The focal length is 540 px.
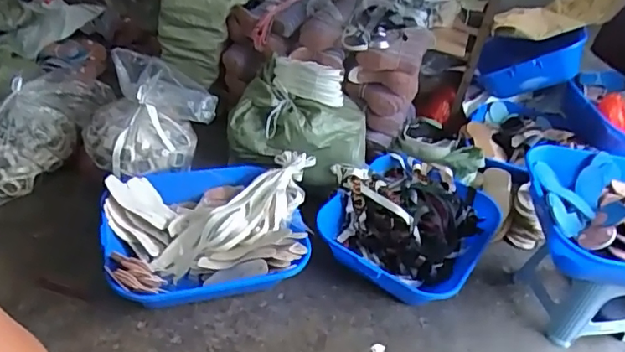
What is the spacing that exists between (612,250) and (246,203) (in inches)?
43.02

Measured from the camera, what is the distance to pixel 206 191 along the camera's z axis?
6.096ft

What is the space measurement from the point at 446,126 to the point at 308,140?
1075 mm

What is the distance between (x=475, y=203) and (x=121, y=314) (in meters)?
1.30

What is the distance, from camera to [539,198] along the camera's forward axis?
153.0 cm

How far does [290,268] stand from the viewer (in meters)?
1.59

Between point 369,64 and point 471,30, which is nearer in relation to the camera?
point 369,64

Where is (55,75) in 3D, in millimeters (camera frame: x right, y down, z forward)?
(-934, -364, 1947)

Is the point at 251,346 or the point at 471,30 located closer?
the point at 251,346

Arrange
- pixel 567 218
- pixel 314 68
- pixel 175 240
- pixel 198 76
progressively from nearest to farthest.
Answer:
pixel 567 218 < pixel 175 240 < pixel 314 68 < pixel 198 76

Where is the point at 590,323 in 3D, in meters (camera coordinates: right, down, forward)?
(0.900, 0.476, 1.735)

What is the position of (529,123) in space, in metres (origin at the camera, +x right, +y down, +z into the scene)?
(0.951, -0.230, 2.352)

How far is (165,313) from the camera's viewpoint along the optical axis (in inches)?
63.49

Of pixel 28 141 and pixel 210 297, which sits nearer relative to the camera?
pixel 210 297

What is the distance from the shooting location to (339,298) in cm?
175.5

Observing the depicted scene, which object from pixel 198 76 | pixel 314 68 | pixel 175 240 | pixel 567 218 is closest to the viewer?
pixel 567 218

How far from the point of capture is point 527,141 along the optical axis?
2260 millimetres

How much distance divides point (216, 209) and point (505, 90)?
1.49 m

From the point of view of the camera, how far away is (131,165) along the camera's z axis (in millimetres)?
1746

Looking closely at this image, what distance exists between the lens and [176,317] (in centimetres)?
160.6

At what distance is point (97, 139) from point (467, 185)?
1.36 metres

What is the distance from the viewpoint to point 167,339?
154.5cm

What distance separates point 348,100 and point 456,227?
0.61m
